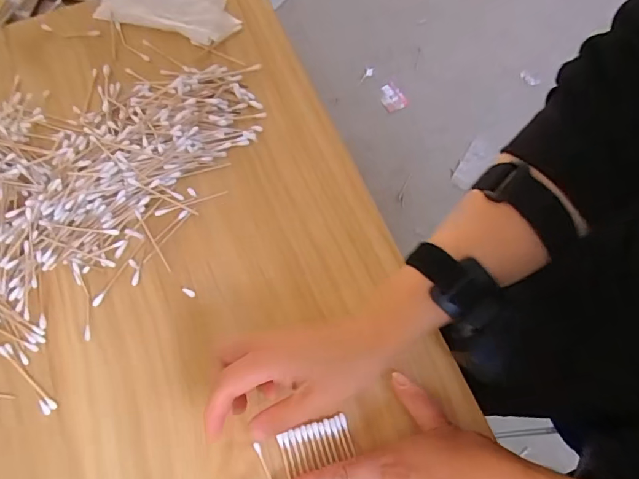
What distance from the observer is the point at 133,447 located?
1.043ft

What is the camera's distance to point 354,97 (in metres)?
1.200

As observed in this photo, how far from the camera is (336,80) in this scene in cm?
117.7

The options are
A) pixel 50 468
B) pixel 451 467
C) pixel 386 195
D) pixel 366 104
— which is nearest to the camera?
pixel 451 467

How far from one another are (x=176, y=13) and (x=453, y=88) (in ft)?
3.291

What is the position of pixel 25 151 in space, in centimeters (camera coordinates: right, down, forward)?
(-28.0, -8.2, 42.5)

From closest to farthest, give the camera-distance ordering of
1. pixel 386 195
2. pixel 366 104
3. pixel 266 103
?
pixel 266 103
pixel 386 195
pixel 366 104

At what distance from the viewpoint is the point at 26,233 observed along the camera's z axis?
38.9 cm

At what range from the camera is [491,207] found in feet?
0.924

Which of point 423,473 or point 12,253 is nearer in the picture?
point 423,473

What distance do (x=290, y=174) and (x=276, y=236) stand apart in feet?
0.225

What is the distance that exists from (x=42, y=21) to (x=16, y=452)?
46.9 cm

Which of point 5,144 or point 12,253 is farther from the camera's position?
point 5,144

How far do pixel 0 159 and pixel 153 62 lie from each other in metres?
0.185

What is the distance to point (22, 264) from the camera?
0.381 meters

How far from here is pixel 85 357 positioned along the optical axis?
1.145 feet

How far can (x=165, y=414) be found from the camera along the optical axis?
327mm

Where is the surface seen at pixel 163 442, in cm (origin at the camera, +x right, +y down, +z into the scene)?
(-11.9, 15.5, 32.0)

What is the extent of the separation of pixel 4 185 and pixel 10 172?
0.013 meters

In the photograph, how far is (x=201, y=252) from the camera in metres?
0.391

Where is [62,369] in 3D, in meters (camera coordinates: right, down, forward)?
(-0.208, 0.106, 0.345)

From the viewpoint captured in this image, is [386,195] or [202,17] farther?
[386,195]

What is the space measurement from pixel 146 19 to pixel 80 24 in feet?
0.271
